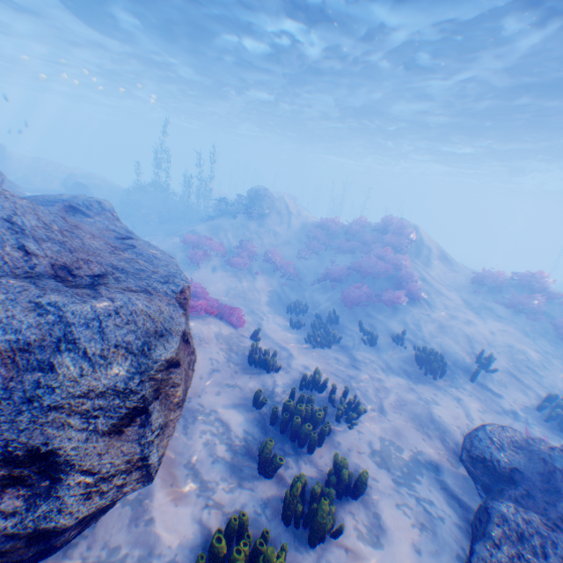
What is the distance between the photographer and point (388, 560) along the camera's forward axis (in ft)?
12.9

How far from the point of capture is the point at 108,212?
310 inches

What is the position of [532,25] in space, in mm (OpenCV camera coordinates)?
(9891, -10064, 11086)

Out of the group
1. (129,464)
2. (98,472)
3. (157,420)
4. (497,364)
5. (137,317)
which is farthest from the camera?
(497,364)

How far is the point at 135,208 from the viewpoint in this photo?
25.9 m

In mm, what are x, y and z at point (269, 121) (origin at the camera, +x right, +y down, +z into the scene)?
(-1537, -20667, 36438)

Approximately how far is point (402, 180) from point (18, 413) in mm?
79604

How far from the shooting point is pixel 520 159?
30109mm

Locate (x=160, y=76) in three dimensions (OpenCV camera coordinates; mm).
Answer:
(-11555, -19622, 26891)

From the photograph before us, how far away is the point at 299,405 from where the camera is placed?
627 cm

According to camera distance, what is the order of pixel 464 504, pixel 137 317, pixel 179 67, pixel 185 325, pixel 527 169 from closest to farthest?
pixel 137 317 < pixel 185 325 < pixel 464 504 < pixel 179 67 < pixel 527 169

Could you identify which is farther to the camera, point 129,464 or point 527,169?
point 527,169

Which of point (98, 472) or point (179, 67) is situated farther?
point (179, 67)

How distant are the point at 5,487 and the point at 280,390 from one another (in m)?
5.77

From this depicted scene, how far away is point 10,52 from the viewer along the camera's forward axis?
29.3 metres

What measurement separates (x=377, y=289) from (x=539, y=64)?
13.1 meters

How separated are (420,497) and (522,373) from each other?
26.4ft

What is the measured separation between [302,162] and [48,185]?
202ft

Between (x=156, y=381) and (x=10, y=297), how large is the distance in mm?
1847

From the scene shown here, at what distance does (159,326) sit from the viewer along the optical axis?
12.4 ft

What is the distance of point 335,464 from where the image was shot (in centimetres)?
515

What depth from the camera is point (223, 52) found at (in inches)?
749

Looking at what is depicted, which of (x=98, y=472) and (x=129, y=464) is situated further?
(x=129, y=464)
